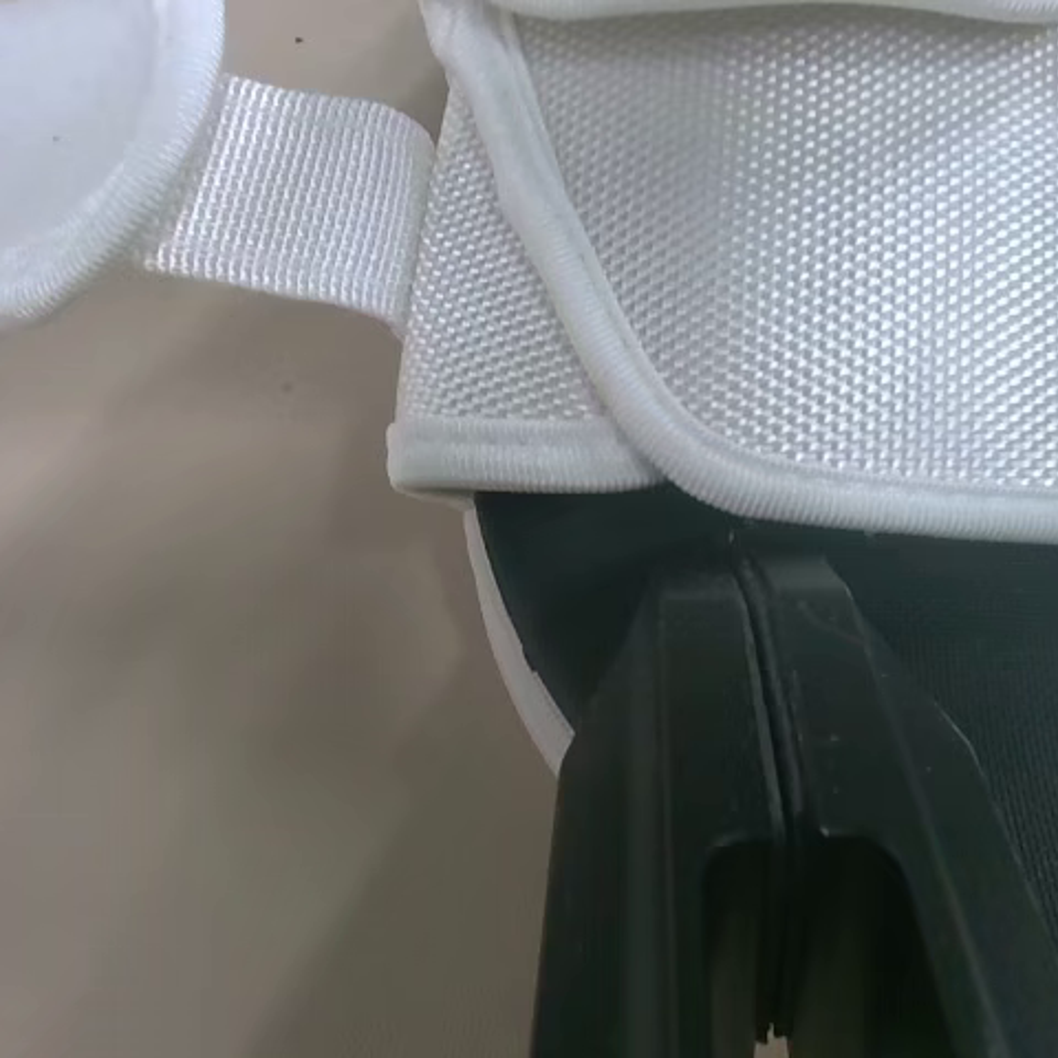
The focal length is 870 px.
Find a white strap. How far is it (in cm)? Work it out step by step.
Position in the image: (303, 197)
Endpoints: (190, 169), (419, 223)
Size in pixels = sqrt((419 - 190)^2 + (223 - 169)^2) = 235 px
Physical size: about 2.6 cm
Distance from the camera = focal length * physical size / size in pixels = 870 * 2.6 / 235 = 9.6 cm
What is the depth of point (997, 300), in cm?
9.4
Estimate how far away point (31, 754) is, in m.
0.104
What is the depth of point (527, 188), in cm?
9.7
